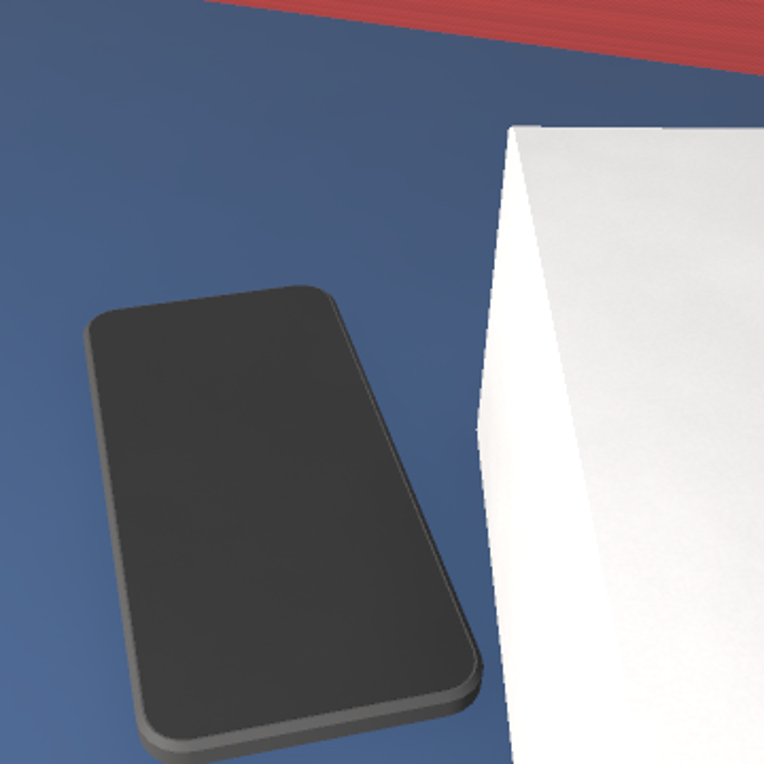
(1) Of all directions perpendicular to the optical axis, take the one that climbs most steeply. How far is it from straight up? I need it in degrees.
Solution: 39°
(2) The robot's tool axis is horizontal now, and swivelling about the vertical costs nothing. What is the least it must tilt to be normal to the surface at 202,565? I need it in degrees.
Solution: 90°
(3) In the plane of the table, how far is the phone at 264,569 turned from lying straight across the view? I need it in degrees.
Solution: 75°
